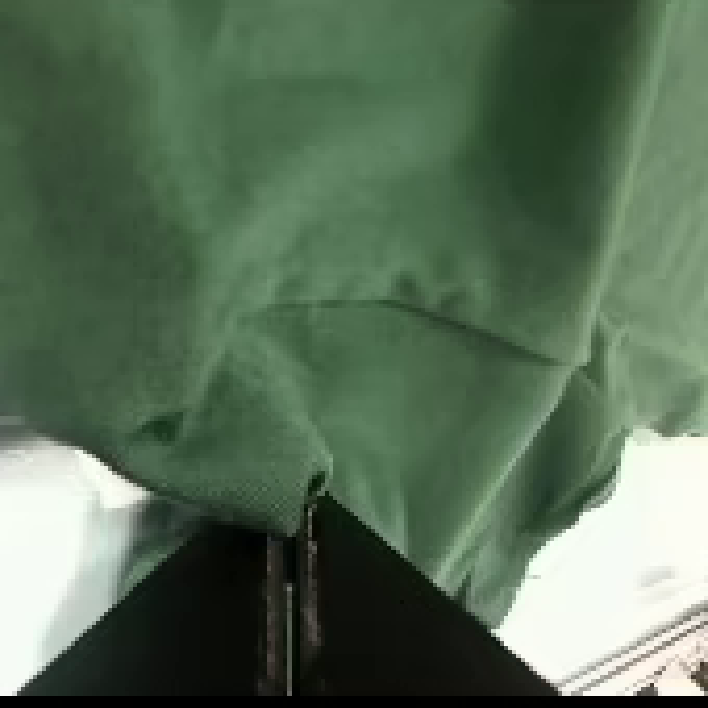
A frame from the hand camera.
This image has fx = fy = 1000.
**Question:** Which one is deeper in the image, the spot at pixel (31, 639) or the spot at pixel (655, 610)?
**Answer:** I'd go with the spot at pixel (655, 610).

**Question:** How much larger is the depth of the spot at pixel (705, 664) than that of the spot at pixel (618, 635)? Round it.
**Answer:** The spot at pixel (705, 664) sits 16cm further back.

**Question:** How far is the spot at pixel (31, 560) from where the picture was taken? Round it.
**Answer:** 16cm, roughly.

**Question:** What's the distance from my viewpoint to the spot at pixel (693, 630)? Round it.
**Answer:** It's 60cm away.

